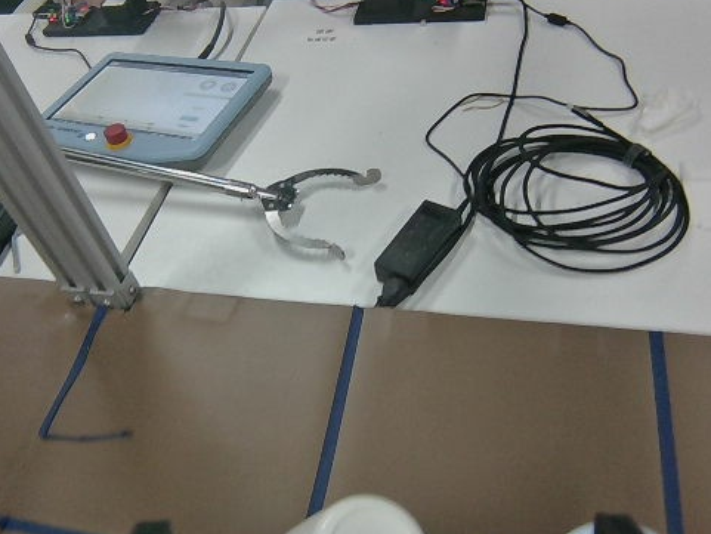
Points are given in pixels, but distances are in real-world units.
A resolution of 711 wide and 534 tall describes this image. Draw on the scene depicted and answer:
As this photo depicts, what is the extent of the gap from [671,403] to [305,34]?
78.8cm

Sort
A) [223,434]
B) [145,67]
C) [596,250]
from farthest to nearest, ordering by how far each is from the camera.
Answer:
[145,67] > [596,250] > [223,434]

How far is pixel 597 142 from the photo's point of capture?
78.8cm

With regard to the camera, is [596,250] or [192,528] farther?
[596,250]

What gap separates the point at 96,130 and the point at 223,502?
601 millimetres

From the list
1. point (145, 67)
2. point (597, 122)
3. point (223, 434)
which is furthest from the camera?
point (145, 67)

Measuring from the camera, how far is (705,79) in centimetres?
86.3

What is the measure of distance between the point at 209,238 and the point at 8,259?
0.822 ft

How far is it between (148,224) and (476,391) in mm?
476

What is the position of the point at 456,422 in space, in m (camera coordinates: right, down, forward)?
(0.075, 0.116, 0.516)

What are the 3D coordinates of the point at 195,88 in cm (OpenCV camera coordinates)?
(-22.1, -24.8, 95.2)

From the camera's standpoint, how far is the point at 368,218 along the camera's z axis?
781 mm

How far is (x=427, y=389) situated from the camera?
1.761 ft

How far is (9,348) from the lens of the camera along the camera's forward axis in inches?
24.47

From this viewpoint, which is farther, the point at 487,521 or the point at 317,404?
the point at 317,404

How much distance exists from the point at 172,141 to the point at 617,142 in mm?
532

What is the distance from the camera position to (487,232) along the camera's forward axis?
2.428ft

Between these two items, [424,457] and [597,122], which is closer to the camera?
[424,457]

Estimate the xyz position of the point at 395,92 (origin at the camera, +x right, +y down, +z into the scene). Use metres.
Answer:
(0.053, -0.235, 0.936)

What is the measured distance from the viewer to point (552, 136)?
2.643ft

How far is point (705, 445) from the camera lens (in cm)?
48.0

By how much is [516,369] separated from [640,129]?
1.364 feet

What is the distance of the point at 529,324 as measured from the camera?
565 mm
